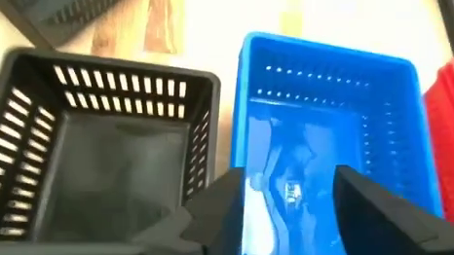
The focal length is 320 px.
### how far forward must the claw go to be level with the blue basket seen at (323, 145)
14.6 cm.

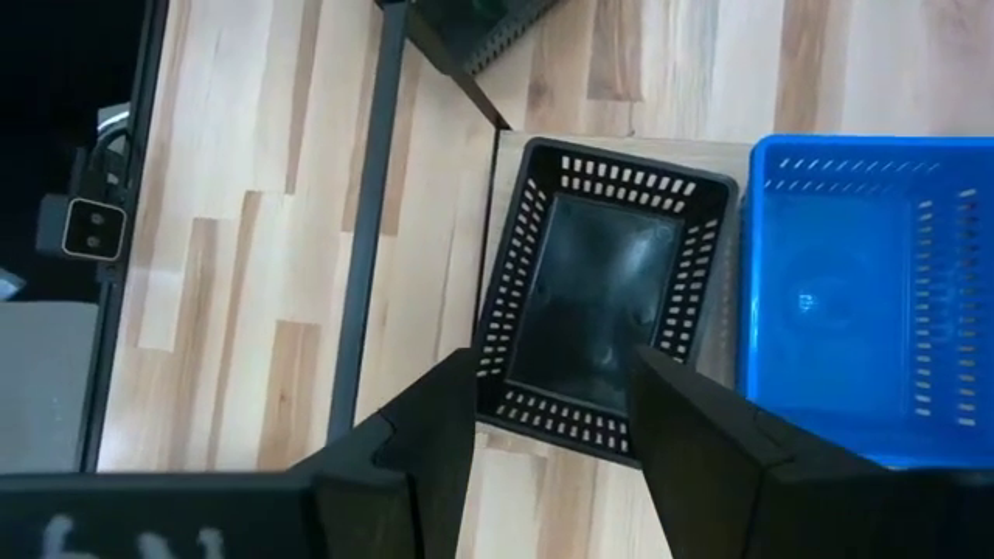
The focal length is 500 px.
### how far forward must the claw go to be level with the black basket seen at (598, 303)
19.6 cm.

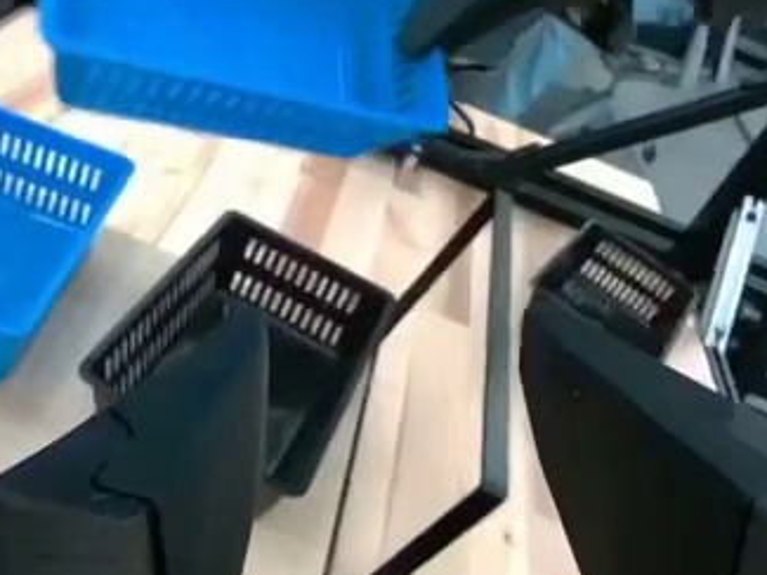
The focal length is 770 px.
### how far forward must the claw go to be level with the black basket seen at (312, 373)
29.8 cm.

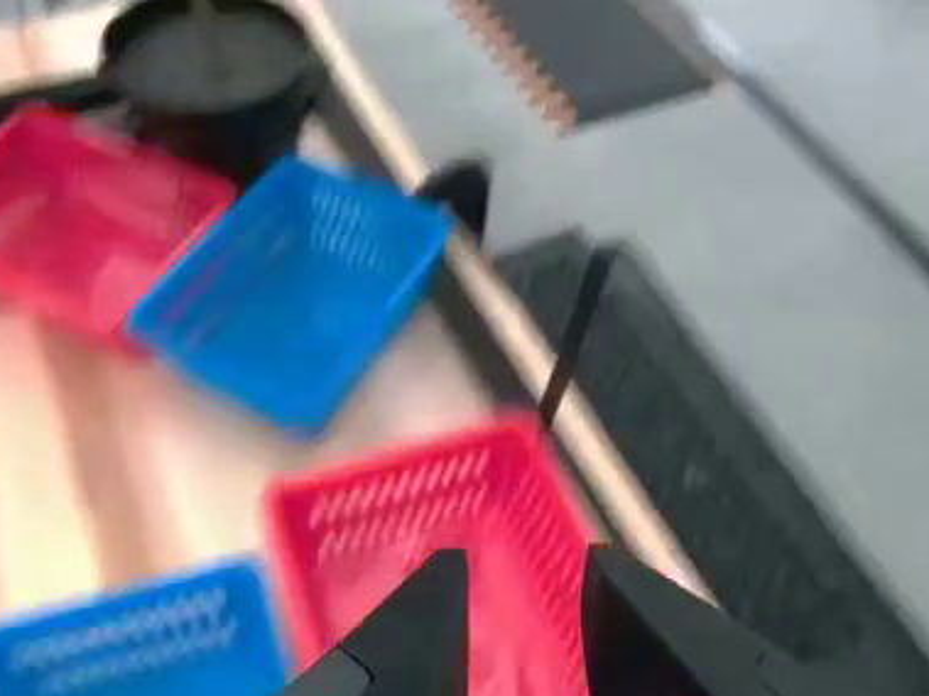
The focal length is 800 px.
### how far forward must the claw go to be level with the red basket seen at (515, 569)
21.3 cm.

